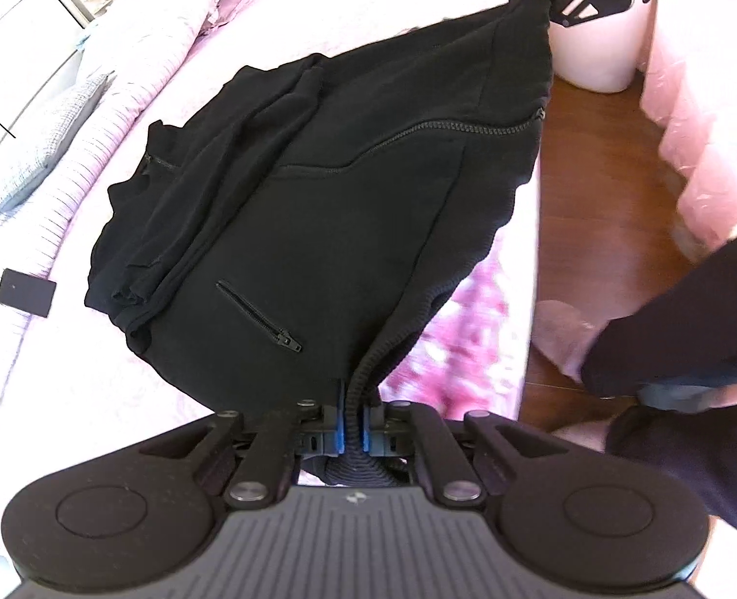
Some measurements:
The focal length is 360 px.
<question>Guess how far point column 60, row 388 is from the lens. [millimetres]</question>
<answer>Approximately 403 mm.</answer>
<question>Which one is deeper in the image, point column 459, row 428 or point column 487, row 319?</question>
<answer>Point column 487, row 319 is further away.</answer>
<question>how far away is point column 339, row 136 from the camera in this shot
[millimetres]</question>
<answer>Its depth is about 379 mm.</answer>
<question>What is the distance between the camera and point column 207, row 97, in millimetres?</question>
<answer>Around 578 mm.</answer>
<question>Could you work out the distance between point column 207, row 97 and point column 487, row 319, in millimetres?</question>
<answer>It's about 657 mm.</answer>
